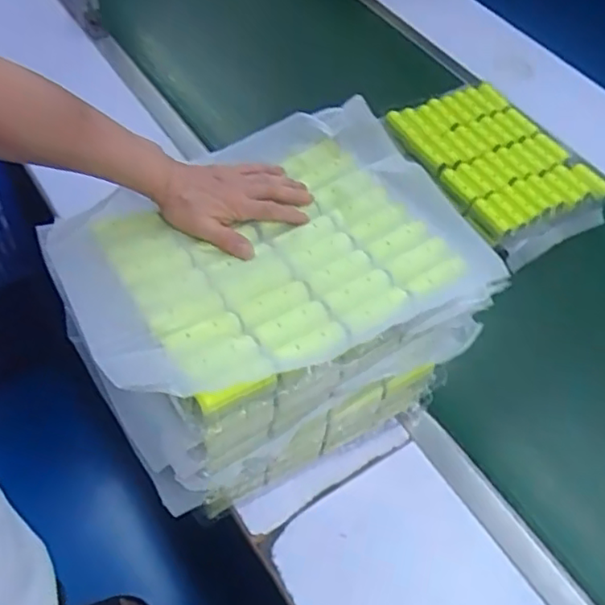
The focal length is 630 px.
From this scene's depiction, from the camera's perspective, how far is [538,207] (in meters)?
1.043

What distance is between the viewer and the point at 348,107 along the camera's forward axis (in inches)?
29.28

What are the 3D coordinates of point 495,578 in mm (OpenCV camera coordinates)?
(228, 325, 741)

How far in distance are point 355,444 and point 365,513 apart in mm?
89

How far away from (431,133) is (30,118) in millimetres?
765

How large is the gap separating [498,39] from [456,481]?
43.59 inches

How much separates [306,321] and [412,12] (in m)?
1.194

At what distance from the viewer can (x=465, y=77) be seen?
1.428m

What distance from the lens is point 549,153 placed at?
1143mm

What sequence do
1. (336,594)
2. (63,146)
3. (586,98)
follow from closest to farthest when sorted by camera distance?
(63,146), (336,594), (586,98)

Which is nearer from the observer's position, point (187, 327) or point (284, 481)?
point (187, 327)

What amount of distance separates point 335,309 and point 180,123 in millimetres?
790

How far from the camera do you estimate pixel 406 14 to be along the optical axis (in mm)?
1527

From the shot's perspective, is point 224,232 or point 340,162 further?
point 340,162

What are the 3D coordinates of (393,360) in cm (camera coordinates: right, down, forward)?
(9.9, 6.4, 68.6)

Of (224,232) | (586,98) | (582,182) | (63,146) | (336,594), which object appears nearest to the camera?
(63,146)

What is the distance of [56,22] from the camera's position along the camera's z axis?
4.557 feet

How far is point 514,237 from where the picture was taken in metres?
1.020

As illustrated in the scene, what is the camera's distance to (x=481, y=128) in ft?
3.849

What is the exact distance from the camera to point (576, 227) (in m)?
1.076

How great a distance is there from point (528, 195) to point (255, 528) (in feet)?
2.292

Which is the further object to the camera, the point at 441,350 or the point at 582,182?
the point at 582,182

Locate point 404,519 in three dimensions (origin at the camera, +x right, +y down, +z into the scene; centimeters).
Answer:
(12.6, 26.8, 77.6)
